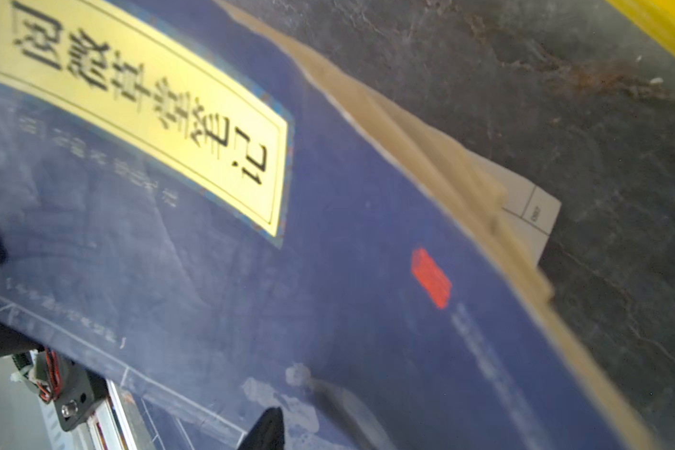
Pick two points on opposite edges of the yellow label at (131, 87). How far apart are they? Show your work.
Actual size ≈ 2.8 cm
Edges: (107, 131), (162, 33)
Size in the image = √((162 - 107)² + (131 - 33)²) = 112 px
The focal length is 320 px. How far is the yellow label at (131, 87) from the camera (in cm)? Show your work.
Depth = focal length · actual size / size in the image = 320 · 2.8 / 112 = 8.0 cm
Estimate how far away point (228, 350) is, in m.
0.110
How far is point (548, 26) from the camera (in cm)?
11.8
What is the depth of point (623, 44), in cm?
10.8
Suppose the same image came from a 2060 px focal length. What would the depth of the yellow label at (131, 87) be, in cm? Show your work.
Depth = focal length · actual size / size in the image = 2060 · 2.8 / 112 = 51.5 cm
